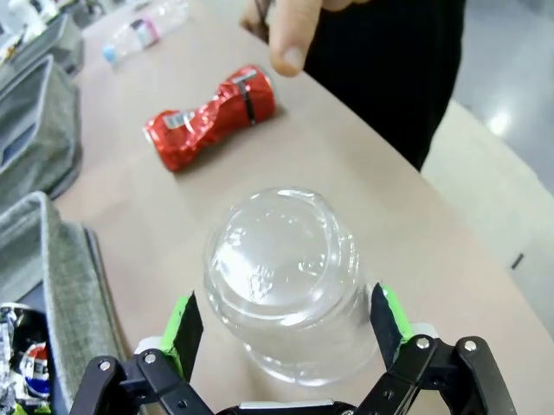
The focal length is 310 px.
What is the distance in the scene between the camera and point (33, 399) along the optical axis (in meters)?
0.166

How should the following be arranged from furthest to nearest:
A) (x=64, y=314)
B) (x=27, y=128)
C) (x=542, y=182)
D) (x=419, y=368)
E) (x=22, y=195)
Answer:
(x=542, y=182), (x=27, y=128), (x=22, y=195), (x=64, y=314), (x=419, y=368)

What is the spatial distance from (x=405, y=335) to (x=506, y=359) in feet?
0.419

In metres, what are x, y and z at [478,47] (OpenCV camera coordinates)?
(1.363, -1.136, 1.596)

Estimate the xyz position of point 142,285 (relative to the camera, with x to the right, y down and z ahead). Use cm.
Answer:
(-10.6, 5.6, 23.2)

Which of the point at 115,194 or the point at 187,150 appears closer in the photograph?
the point at 187,150

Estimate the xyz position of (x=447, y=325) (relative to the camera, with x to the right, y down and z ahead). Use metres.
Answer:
(0.110, 0.070, 0.172)

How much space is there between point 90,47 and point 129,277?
25.45 inches

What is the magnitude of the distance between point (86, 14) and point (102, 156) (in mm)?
2361

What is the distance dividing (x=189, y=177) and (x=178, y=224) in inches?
1.92

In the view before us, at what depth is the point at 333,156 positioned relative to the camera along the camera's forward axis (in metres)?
0.260

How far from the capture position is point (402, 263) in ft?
0.661

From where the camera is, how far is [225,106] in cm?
26.3

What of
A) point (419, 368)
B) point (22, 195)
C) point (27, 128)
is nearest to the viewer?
point (419, 368)

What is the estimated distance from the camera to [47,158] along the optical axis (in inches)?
11.19

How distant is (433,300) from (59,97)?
1.621 feet

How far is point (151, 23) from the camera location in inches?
17.25

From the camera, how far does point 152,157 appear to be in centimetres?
30.6

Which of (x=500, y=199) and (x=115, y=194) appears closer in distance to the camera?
(x=115, y=194)

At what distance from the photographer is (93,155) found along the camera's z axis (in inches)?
13.29

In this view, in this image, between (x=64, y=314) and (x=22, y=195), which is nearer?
(x=64, y=314)

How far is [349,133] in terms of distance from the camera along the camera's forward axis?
269 mm

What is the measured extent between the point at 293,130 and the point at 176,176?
11.8 centimetres
